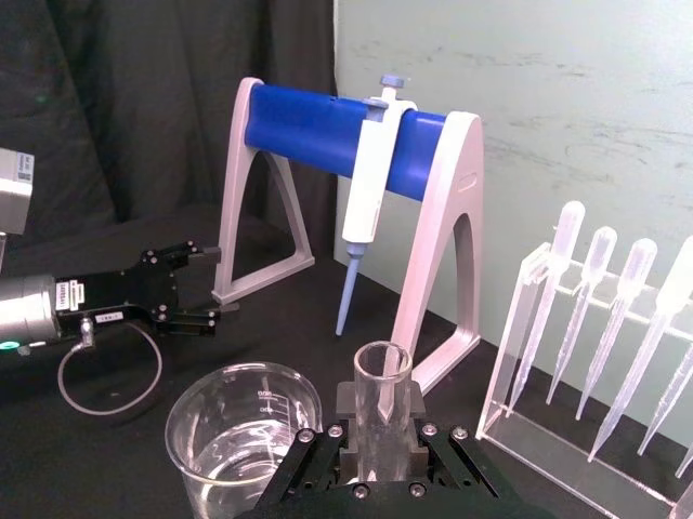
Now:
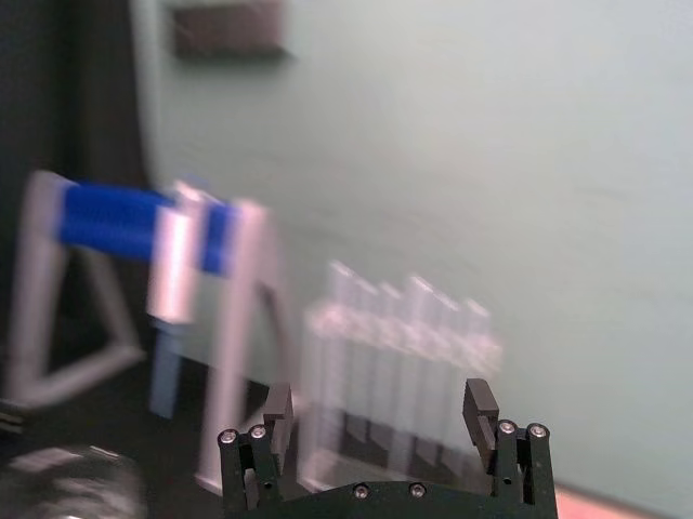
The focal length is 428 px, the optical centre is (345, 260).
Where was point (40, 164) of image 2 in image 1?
[232, 67]
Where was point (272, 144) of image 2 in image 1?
[466, 37]
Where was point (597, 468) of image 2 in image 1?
out of view
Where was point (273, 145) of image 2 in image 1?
[467, 38]
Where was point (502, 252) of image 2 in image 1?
out of view
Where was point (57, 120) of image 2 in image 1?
[247, 19]
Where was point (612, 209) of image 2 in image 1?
out of view
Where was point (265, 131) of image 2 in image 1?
[460, 20]
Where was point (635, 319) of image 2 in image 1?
out of view
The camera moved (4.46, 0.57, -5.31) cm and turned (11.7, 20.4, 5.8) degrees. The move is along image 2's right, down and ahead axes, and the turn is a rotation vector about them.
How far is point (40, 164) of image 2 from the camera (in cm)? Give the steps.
Same point in image 1: (232, 67)
Lens distortion: small
With the camera's turn undone = (232, 67) rotated by (-11.7, -20.4, -5.8) degrees = (41, 162)
Parallax in y = 162 - 164 = -2 px, too small to triangulate
Depth by eye ≈ 78.5 cm
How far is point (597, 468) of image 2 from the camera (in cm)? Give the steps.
Same point in image 1: out of view, so can't triangulate
Depth by eye ≈ 71.9 cm
